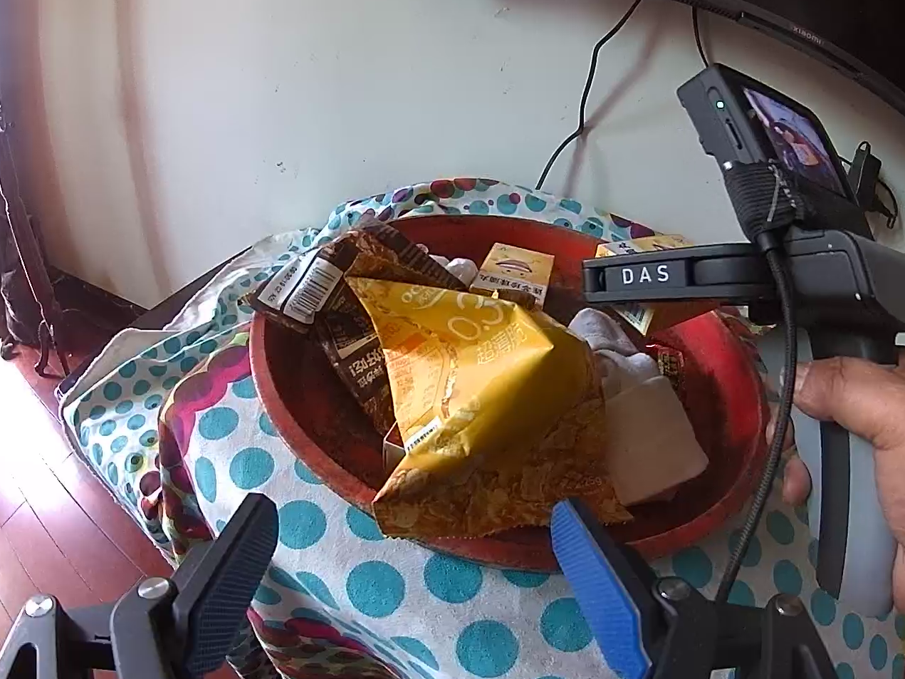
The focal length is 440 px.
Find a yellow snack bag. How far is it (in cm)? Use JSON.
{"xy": [498, 395], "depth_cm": 13.4}
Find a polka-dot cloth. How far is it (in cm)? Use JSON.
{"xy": [371, 623], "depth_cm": 16.1}
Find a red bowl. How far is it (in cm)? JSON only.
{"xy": [312, 412], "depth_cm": 21.6}
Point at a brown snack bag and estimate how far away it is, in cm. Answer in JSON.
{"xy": [307, 296], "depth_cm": 22.0}
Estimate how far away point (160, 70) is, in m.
0.611
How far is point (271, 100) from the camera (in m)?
0.591
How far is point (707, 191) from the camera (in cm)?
42.7
